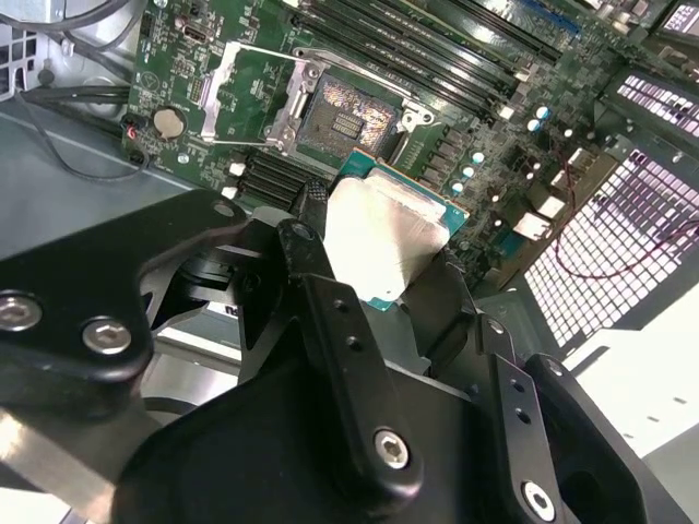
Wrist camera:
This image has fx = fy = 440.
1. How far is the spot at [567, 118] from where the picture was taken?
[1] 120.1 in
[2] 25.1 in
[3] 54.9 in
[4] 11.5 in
[4] 11.5 in
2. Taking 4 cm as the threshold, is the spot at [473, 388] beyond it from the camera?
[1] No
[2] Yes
[2] Yes
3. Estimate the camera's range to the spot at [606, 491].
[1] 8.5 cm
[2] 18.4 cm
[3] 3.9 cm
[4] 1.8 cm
[1] 8.5 cm
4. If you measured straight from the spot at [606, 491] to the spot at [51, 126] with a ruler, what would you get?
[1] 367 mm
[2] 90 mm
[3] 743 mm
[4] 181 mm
[1] 367 mm
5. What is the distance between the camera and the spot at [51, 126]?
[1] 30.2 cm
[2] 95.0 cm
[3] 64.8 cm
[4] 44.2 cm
[1] 30.2 cm
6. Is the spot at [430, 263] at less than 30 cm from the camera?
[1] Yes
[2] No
[1] Yes
